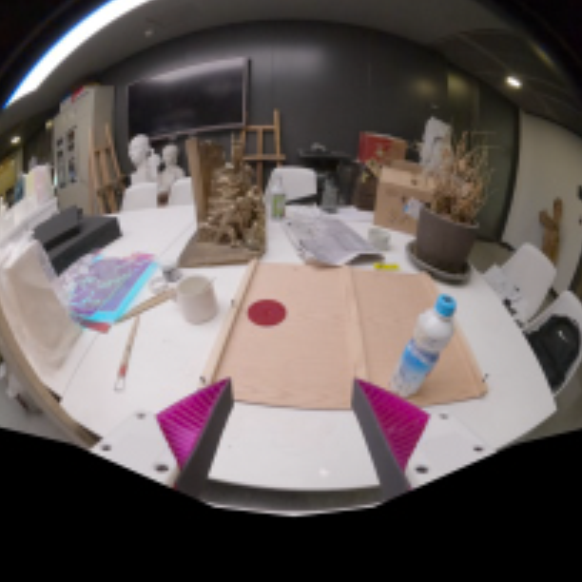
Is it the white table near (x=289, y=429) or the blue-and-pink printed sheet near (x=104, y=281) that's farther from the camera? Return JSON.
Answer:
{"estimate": "blue-and-pink printed sheet"}
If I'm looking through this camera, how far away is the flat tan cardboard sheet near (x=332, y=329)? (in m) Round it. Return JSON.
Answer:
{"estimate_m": 0.53}
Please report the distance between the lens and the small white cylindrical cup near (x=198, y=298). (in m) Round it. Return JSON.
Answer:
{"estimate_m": 0.51}
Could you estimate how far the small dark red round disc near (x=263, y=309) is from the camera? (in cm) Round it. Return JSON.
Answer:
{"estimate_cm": 58}
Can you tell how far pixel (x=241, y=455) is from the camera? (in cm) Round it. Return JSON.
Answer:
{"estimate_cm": 31}
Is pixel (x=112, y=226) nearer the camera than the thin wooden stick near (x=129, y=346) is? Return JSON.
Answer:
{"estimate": false}
